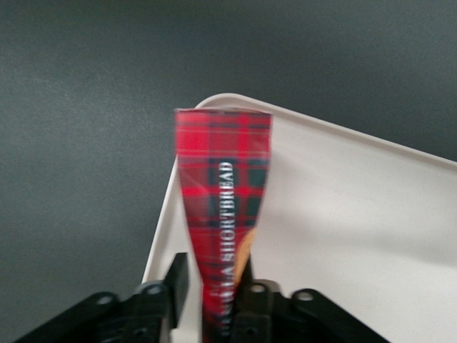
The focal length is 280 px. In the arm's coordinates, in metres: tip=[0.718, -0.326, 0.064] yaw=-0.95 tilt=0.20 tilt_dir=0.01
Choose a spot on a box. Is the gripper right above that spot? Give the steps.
Box: pixel (225, 215)
Spot straight below the gripper: (209, 263)
Error right in the image ≈ 0.003 m
Error up in the image ≈ 0.036 m
Image right, in the arm's axes = (cos(yaw), sin(yaw)) = (cos(-0.95), sin(-0.95)) = (0.582, -0.813)
Image up, in the arm's axes = (-sin(yaw), cos(yaw)) = (0.813, 0.582)
Move = error right × image right + error up × image up = 0.003 × (0.582, -0.813) + 0.036 × (0.813, 0.582) = (0.031, 0.019) m
Target = tip + move = (0.718, -0.326) + (0.031, 0.019) = (0.749, -0.307) m
Length of the move = √(0.031² + 0.019²) = 0.036 m
Lined up (within 0.02 m)? 0.036 ≥ 0.02, so no
